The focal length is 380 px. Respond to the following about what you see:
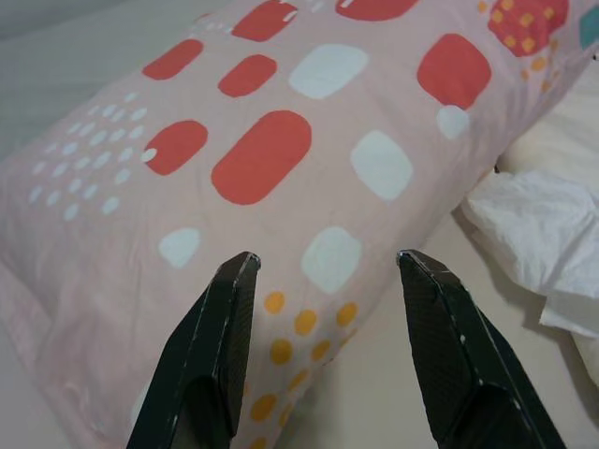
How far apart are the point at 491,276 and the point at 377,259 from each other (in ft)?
0.469

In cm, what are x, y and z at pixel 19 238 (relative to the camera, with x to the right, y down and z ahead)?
(-22.0, 1.1, 29.2)

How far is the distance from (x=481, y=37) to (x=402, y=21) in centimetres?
5.9

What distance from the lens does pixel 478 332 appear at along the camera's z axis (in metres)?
0.074

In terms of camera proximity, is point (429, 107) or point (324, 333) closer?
point (324, 333)

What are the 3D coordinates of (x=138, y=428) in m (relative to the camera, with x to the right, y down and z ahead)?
(-0.026, 0.032, 0.060)

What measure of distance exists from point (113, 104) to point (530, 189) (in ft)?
1.149

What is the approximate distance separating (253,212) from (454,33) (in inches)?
7.83

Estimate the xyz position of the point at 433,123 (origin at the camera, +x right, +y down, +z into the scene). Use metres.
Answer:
(0.087, -0.068, 0.256)

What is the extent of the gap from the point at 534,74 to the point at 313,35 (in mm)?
172

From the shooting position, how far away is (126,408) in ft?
0.739

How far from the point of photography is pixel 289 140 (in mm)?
253

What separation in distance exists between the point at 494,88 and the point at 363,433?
10.68 inches

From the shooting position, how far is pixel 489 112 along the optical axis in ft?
0.892

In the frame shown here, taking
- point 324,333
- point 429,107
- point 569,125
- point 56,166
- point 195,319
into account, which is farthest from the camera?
point 569,125

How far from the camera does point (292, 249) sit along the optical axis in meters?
0.231

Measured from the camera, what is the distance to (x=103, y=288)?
23.6 centimetres

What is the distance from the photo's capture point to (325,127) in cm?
25.3

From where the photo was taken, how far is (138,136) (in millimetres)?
286

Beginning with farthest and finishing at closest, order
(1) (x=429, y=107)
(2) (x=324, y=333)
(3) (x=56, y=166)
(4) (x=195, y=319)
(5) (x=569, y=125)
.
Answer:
(5) (x=569, y=125), (3) (x=56, y=166), (1) (x=429, y=107), (2) (x=324, y=333), (4) (x=195, y=319)

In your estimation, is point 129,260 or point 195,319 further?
point 129,260

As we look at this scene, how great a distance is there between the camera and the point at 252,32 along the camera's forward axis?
12.62 inches

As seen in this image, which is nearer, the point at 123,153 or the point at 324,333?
the point at 324,333
